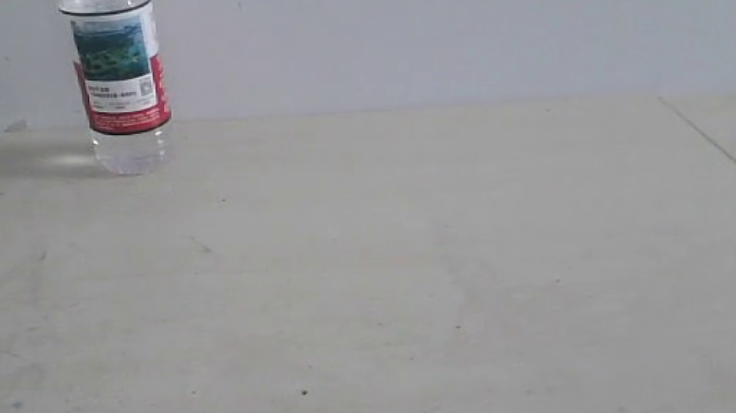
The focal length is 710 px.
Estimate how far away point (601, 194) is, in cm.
54.1
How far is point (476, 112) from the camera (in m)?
0.676
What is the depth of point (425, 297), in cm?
44.0
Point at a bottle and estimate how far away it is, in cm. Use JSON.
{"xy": [114, 30], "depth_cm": 51.7}
